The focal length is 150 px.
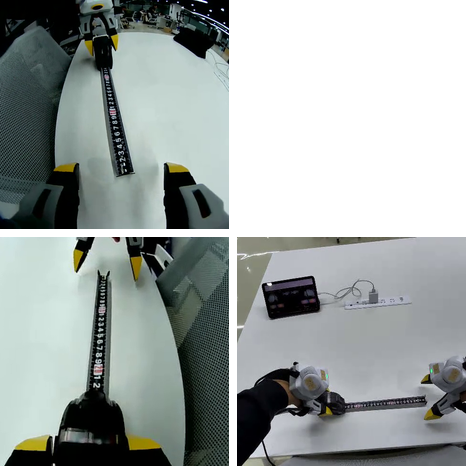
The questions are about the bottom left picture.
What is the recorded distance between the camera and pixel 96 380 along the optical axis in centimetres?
17.4

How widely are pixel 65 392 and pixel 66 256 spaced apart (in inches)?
14.71

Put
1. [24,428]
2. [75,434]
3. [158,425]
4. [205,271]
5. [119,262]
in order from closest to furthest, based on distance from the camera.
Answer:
1. [75,434]
2. [24,428]
3. [158,425]
4. [205,271]
5. [119,262]

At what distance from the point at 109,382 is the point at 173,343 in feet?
0.394

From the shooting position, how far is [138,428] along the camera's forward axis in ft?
0.512

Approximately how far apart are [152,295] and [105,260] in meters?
0.176

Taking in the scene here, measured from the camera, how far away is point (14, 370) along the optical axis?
0.554ft

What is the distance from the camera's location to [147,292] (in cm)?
29.1

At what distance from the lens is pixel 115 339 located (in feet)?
0.707

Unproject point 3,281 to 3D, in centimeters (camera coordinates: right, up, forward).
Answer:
(-27.0, 18.5, 27.6)

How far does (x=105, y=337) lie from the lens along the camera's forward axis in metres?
0.207

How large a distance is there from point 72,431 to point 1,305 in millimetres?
290

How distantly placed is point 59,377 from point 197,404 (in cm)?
19.0

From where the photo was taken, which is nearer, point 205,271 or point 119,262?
point 205,271

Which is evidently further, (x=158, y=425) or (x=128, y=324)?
(x=128, y=324)

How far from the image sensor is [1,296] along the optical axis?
0.245 meters

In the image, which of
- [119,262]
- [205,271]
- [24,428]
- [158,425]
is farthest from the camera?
[119,262]

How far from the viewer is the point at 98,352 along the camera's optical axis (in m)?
0.194

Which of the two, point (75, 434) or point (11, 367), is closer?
point (75, 434)

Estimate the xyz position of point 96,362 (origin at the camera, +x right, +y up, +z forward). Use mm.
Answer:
(-22, -13, 187)

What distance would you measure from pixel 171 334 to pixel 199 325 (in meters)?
0.052

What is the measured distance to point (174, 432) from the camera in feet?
0.517

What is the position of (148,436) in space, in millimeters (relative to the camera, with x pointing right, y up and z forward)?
(42, -96, 153)
